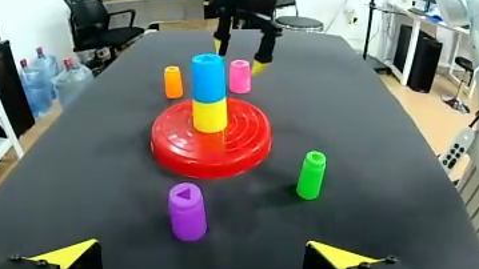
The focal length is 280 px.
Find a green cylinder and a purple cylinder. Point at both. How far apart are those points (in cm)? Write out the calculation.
Green cylinder: at (311, 175), depth ≈ 28.8 cm
Purple cylinder: at (188, 212), depth ≈ 25.4 cm
Offset in the image plane ≈ 13.4 cm
Depth offset = 28.8 - 25.4 = 3.4 cm
Distance = √(offset in the image plane² + depth offset²) = √(13.4² + 3.4²) = 13.8 cm
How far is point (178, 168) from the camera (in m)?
0.357
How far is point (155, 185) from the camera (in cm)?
34.2
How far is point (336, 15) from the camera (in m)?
3.023
